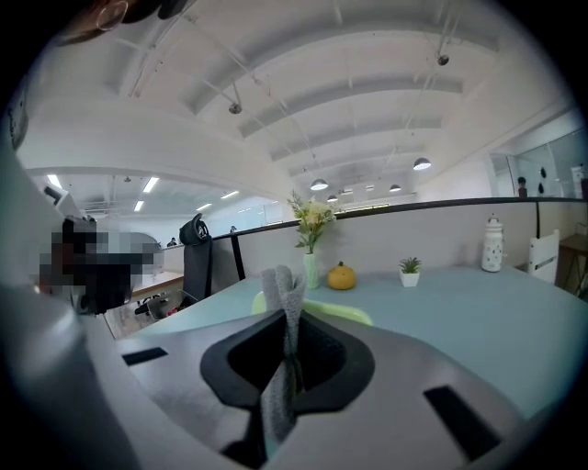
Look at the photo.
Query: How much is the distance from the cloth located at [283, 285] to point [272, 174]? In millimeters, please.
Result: A string stretched from the cloth located at [283, 285] to point [272, 174] would measure 4598 millimeters.
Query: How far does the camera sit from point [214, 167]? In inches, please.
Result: The range from the camera to point [214, 167] is 90.5 inches.
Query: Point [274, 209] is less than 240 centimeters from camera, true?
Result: no
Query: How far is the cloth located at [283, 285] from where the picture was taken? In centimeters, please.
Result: From the viewpoint of this photo, the cloth located at [283, 285] is 10.3 centimeters away.
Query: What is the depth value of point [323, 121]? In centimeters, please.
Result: From the lens, point [323, 121] is about 285.4 centimeters away.
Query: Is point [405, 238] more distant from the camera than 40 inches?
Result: no
